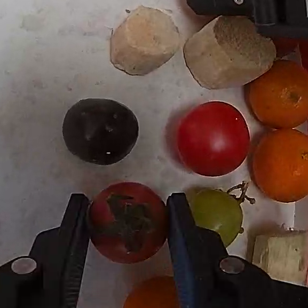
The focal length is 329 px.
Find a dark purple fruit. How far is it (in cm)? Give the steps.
Location: (101, 131)
Edge pixels: (62, 131), (138, 131)
Span in pixels = 138 - 62 = 76 px
Physical span ≈ 2.8 cm
Depth = focal length × physical span / span in pixels = 329 × 2.8 / 76 = 12.1 cm
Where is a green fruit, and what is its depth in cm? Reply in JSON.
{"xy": [217, 213], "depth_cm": 12.2}
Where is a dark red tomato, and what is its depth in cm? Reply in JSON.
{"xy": [125, 222], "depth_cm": 10.4}
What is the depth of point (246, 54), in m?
0.139
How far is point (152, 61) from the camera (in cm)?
13.8
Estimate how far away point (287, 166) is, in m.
0.134
